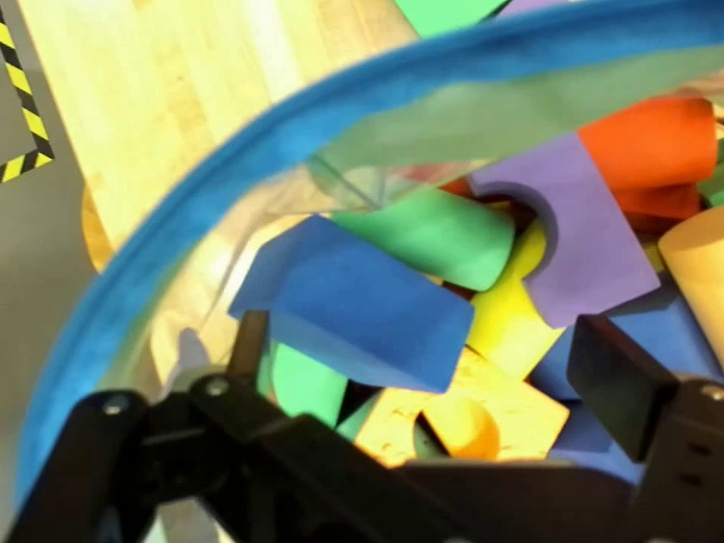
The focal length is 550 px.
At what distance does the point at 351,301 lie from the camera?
197 mm

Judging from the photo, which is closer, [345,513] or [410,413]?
[345,513]

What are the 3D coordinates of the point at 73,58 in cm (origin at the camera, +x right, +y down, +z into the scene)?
(-22.6, -16.8, 41.9)

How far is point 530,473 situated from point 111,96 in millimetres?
427

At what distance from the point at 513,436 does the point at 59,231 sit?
1.729 meters

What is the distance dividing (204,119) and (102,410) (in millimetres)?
343

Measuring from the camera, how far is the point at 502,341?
225mm

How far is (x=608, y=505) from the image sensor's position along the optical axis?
89mm

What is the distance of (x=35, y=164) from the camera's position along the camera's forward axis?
5.299 ft

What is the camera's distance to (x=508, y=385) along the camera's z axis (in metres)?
0.236

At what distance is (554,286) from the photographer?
208mm

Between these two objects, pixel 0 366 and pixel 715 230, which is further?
pixel 0 366

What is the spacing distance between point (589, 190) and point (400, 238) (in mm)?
69

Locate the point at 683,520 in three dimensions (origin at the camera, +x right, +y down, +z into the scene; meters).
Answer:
(0.043, 0.033, 0.077)

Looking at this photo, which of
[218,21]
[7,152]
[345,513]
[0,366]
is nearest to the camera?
[345,513]

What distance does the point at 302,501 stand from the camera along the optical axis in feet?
0.272

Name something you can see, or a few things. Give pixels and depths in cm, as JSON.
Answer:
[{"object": "purple arch block", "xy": [600, 233], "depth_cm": 20.3}, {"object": "blue block", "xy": [358, 301], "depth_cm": 19.7}]

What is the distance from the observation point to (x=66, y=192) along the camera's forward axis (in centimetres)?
160.7
